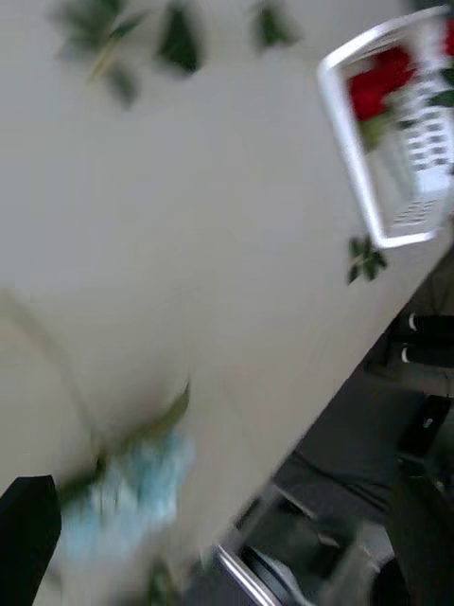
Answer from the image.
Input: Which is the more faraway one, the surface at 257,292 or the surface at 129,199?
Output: The surface at 257,292.
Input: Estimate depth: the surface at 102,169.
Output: Approximately 420mm.
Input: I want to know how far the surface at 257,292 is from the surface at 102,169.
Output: Approximately 278mm.
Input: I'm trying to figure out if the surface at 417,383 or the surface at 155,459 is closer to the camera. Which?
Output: The surface at 155,459.
